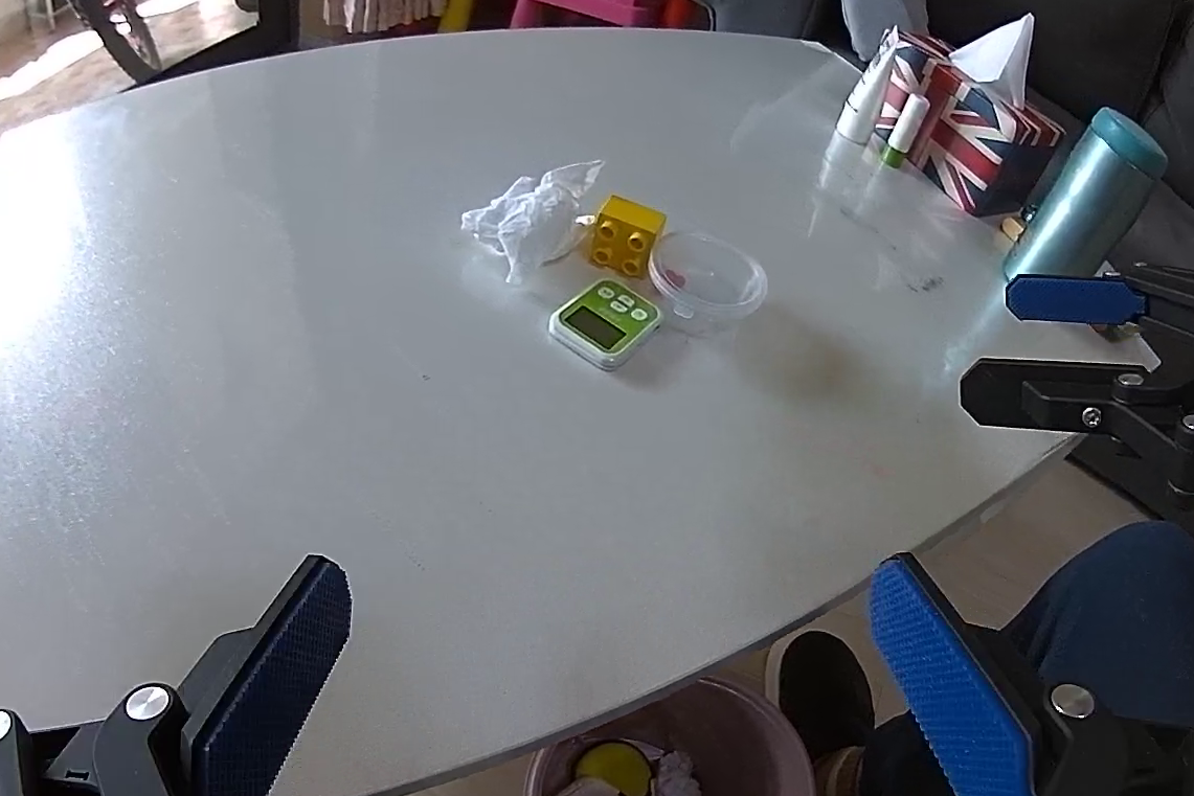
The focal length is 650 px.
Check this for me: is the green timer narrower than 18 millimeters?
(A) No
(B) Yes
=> (A) No
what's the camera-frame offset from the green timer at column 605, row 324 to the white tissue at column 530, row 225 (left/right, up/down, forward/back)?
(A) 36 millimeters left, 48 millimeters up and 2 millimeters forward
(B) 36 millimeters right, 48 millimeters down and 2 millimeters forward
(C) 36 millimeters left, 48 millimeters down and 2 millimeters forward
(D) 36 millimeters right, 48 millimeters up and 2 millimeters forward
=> (A) 36 millimeters left, 48 millimeters up and 2 millimeters forward
